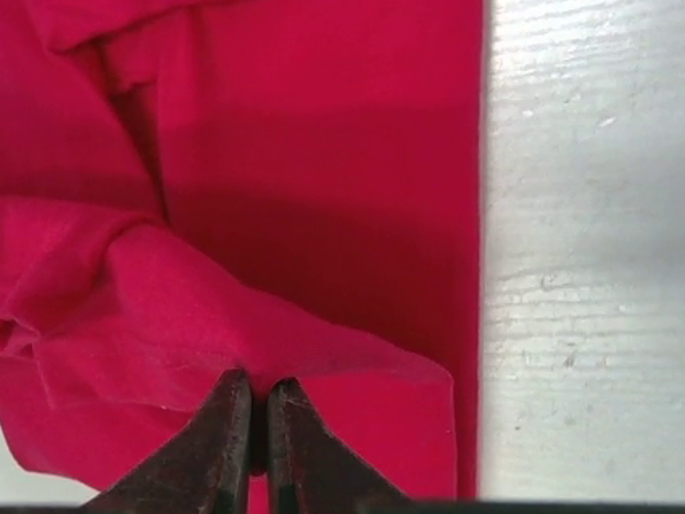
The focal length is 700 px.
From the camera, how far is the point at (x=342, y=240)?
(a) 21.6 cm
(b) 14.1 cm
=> a
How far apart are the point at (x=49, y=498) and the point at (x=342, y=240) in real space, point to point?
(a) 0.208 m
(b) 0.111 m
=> a
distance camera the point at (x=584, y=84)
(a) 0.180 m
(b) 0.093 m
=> a
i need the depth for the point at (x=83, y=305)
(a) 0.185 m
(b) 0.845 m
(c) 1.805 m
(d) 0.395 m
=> a
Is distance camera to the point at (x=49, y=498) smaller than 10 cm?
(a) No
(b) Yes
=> a
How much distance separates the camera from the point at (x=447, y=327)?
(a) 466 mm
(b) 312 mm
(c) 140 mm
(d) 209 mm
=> d
